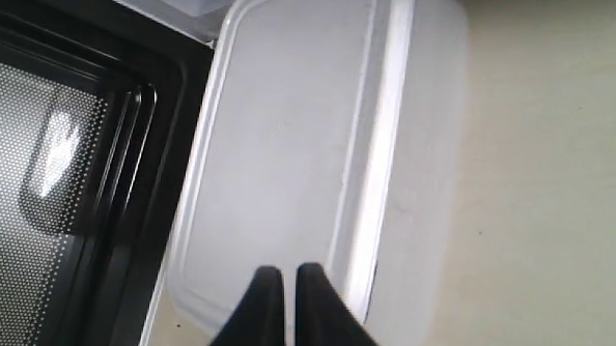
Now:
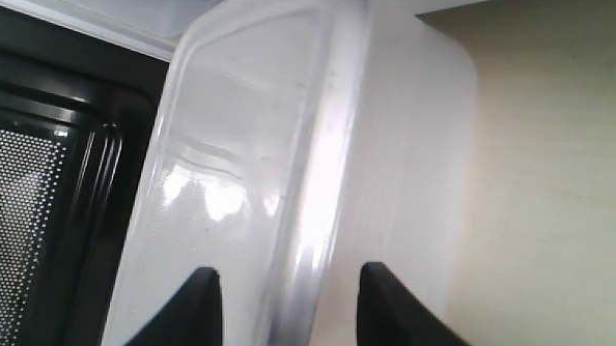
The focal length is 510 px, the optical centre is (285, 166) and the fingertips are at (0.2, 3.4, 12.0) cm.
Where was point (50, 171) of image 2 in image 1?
[94, 122]
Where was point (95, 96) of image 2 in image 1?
[136, 61]
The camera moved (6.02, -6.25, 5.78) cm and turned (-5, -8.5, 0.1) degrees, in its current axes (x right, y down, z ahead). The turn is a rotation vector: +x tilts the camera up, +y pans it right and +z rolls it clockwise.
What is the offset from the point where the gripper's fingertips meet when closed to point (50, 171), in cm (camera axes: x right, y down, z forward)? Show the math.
Same point in image 1: (94, 122)
Lens distortion: small
Without the rotation = (94, 122) rotated by (5, 8.5, -0.1) degrees = (175, 80)
Parallax in x = 175 - 50 = 125 px
Pixels from centre = 175 - 285 = -110 px
Depth = (focal length × move right - pixels from centre × move ahead) / parallax = (510 × 6.02 - (-110) × 5.78) / 125 = (3070.2 - (-635.8)) / 125 = 3706 / 125 = 29.6 cm
Right of the camera = (x - centre x) × depth / focal length = (50 - 285) × 29.6 / 510 = -13.6 cm
Down from the camera = (y - centre y) × depth / focal length = (171 - 166) × 29.6 / 510 = 0.3 cm
Offset = (right, down, depth) - fingertips = (-13.6, 0.3, 29.6) - (0.2, 3.4, 12.0) = (-13.8, -3.1, 17.6) cm
Between the fingers? no
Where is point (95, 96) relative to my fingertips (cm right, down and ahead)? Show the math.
Same point in image 1: (136, 61)
Lens distortion: small
Without the rotation = (136, 61) rotated by (5, 8.5, -0.1) degrees = (213, 18)
Parallax in x = 213 - 95 = 118 px
Pixels from centre = 213 - 285 = -72 px
Depth = (focal length × move right - pixels from centre × move ahead) / parallax = (510 × 6.02 - (-72) × 5.78) / 118 = (3070.2 - (-416.16)) / 118 = 3486.36 / 118 = 29.5 cm
Right of the camera = (x - centre x) × depth / focal length = (95 - 285) × 29.5 / 510 = -11.0 cm
Down from the camera = (y - centre y) × depth / focal length = (96 - 166) × 29.5 / 510 = -4.0 cm
Offset = (right, down, depth) - fingertips = (-11.0, -4.0, 29.5) - (0.2, 3.4, 12.0) = (-11.2, -7.4, 17.5) cm
Between the fingers? no
